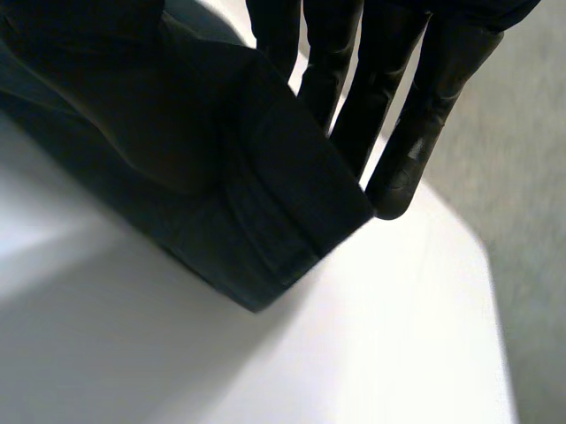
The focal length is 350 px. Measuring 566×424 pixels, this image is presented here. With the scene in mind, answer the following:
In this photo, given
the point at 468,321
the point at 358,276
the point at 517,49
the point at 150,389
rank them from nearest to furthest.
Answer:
the point at 150,389 → the point at 358,276 → the point at 468,321 → the point at 517,49

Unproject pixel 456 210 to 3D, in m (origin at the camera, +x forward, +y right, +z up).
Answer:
(0.622, 0.317, -0.003)

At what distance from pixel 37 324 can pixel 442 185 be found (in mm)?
632

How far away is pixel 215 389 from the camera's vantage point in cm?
13.8

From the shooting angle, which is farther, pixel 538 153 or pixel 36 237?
pixel 538 153

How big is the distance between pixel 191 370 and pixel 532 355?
739mm

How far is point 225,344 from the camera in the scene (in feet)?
0.497

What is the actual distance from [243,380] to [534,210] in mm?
609

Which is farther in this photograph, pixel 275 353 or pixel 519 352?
pixel 519 352

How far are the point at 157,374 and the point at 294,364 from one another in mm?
69

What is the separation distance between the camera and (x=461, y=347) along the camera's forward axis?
305mm

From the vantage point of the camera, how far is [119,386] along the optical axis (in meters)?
0.118

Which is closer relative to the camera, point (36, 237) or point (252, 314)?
point (36, 237)

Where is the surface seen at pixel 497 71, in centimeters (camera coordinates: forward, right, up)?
(53.5, 33.7, 21.3)

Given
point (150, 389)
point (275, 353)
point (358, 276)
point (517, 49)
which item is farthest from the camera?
point (517, 49)

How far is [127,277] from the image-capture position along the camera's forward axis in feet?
0.458

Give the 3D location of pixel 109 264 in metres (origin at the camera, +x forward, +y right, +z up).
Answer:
(0.138, -0.068, -0.022)

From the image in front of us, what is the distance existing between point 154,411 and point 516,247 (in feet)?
2.153

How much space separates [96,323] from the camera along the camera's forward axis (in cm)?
12.4

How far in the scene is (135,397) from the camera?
119mm

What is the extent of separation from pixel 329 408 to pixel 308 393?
14mm

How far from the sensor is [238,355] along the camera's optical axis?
0.153 meters

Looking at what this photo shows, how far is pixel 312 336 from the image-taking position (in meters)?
0.189
